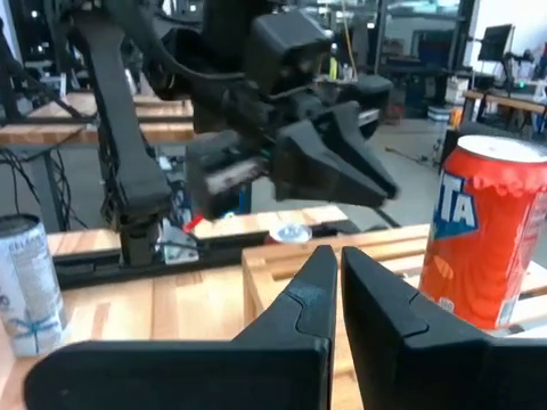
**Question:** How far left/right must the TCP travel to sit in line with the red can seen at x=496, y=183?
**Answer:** For the red can seen at x=496, y=183: 93 mm right.

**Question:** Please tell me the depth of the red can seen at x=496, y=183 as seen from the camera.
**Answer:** Roughly 205 mm from the viewpoint.

